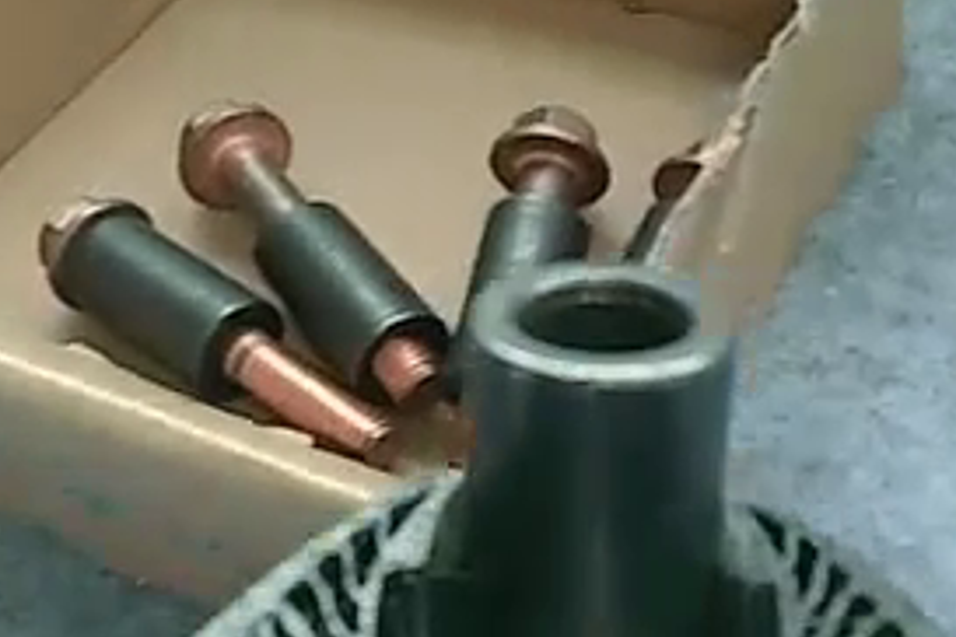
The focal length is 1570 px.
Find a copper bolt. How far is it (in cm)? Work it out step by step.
Pixel: (548, 152)
Edge pixels: (498, 138), (606, 167)
Apparent size = √((606 - 498)² + (167 - 138)²) = 112 px
Real size ≈ 1.9 cm
Depth = focal length × real size / apparent size = 1570 × 1.9 / 112 = 26.6 cm
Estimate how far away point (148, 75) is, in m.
0.318
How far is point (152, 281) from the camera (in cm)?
25.4
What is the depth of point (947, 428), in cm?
24.0
